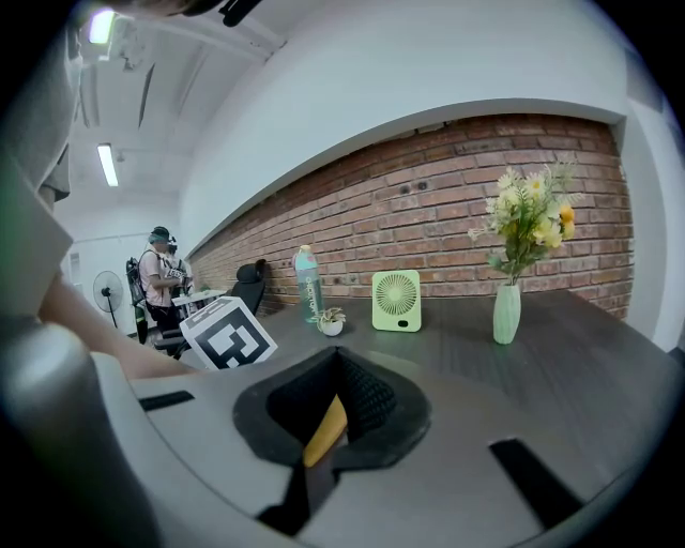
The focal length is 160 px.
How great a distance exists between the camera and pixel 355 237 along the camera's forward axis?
2.418ft

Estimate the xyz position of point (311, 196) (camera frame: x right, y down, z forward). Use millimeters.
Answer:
(-165, -405, 829)

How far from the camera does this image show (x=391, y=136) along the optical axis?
1.724 ft

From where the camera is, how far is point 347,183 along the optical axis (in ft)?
2.34

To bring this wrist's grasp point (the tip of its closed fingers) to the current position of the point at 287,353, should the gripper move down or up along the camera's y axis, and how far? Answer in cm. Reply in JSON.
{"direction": "down", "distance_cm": 16.4}

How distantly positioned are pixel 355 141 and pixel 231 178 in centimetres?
107.6

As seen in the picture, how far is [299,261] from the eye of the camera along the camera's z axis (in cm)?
53.8

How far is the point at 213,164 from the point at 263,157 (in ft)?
3.60

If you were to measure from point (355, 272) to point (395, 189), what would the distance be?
0.41m

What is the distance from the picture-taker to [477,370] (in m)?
0.21

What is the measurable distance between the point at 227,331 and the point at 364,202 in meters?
0.70

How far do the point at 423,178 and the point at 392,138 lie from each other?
224mm

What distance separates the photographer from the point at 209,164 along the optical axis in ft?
4.36

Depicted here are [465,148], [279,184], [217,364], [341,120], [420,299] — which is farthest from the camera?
[279,184]

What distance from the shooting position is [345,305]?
70.1 centimetres

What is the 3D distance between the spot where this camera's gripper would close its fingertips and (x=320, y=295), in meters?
0.46

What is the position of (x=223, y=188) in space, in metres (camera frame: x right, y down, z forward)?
(-1.048, -0.718, 1.144)

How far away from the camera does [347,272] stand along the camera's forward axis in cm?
79.0

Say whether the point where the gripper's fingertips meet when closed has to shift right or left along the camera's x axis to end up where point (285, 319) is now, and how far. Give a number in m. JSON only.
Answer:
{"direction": "left", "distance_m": 0.226}

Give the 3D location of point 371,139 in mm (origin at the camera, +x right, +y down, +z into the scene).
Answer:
(121, -532, 546)

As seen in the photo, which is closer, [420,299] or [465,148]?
[420,299]

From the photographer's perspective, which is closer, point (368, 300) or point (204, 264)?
point (368, 300)

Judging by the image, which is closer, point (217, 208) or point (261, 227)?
point (261, 227)

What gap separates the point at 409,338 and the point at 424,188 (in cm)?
54.3

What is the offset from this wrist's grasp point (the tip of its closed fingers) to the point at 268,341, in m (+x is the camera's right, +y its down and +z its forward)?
(-0.069, 0.021, 0.043)

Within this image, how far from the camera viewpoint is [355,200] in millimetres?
708

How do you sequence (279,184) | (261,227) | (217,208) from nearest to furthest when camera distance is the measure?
(279,184) < (261,227) < (217,208)
